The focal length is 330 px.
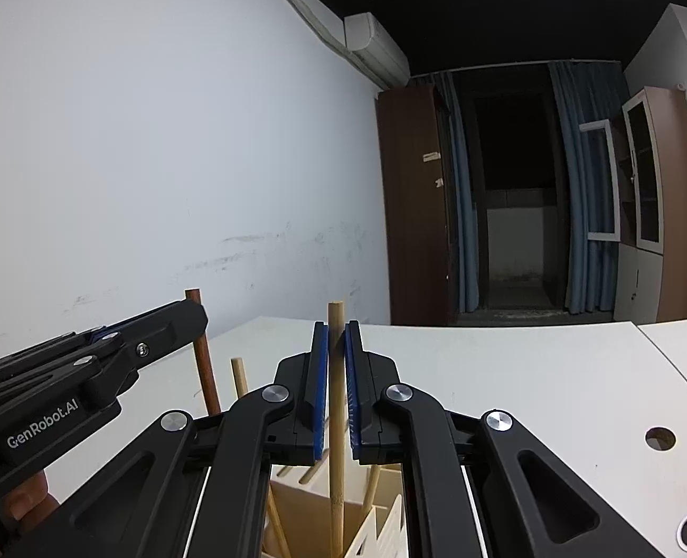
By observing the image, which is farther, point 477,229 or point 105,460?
point 477,229

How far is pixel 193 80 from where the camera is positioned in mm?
776

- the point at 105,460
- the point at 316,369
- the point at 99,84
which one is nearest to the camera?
the point at 316,369

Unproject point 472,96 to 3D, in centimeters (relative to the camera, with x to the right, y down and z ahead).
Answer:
(118.7, -161.5, 242.8)

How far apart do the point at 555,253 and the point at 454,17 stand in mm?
2343

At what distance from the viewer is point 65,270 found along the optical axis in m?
0.518

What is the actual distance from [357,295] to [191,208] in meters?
1.107

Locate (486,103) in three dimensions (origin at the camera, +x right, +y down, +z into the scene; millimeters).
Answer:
(1333, -1579, 2469)

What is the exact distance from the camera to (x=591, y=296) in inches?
83.57

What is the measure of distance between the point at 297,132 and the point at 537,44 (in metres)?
2.296

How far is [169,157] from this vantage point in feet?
2.471

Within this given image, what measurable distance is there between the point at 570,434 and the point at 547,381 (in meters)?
0.152

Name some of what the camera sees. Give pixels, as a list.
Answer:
- pale chopstick (336, 447)

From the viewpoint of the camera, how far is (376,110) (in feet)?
6.555

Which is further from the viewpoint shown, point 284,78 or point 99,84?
point 284,78

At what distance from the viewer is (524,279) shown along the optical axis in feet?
9.800

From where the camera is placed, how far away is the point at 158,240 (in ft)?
2.447

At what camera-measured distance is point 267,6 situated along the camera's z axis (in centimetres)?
101.0
